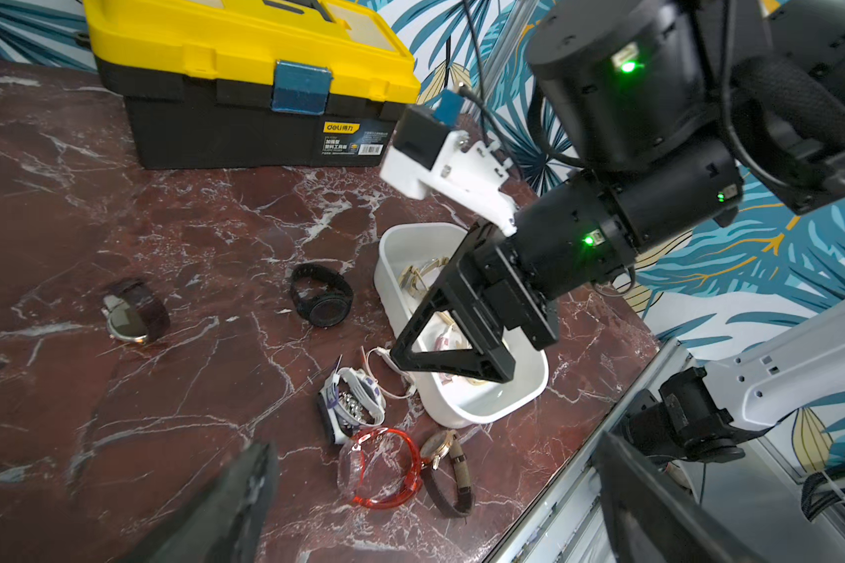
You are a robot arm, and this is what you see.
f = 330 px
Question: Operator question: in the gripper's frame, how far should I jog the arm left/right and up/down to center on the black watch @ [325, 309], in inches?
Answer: Move 5 in to the left and 5 in down.

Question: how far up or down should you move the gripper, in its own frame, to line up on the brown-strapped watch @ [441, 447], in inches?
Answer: Move the gripper 8 in down.

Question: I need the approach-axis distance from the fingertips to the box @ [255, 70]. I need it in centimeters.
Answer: About 35 cm, forward only.

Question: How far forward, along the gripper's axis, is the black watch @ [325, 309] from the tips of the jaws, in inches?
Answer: Something like 9 in.

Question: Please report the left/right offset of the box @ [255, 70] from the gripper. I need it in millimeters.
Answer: Close to 194 mm to the left.

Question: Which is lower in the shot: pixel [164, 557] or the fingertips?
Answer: In the shot, pixel [164, 557] appears lower than the fingertips.

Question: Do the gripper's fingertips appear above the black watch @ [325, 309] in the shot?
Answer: Nope.

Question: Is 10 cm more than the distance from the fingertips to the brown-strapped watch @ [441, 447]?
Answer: nope

